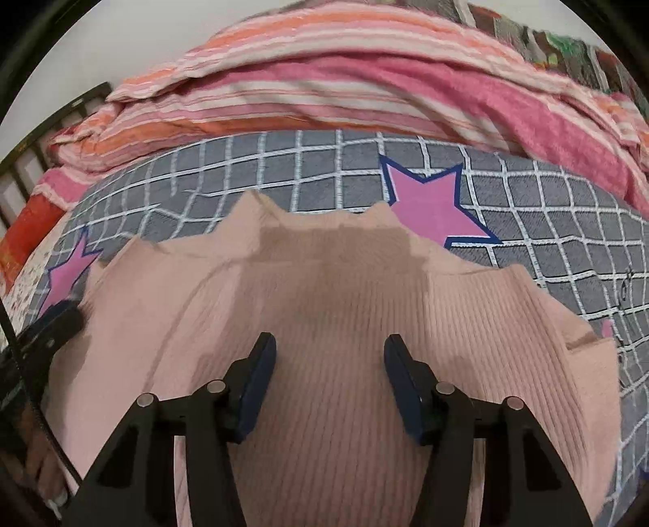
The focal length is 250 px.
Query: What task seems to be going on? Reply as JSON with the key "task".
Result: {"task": "folding a garment on a bed"}
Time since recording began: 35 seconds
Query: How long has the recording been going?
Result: 35 seconds
Query: Distance from the pale pink ribbed sweater @ [336, 292] to the spot at [148, 334]? Tell me briefly.
Result: About 4.8 inches.
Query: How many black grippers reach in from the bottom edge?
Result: There are two black grippers.
Query: Note to self: check how much farther the spot at [124, 298] is from the camera than the spot at [446, 378]. Tell me briefly.
Result: 1.4 inches farther.
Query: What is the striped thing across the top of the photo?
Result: A crumpled blanket or cloth
Query: Does the camera see the pale pink ribbed sweater @ [336, 292] from a shorter distance than the spot at [456, 204]?
Result: yep
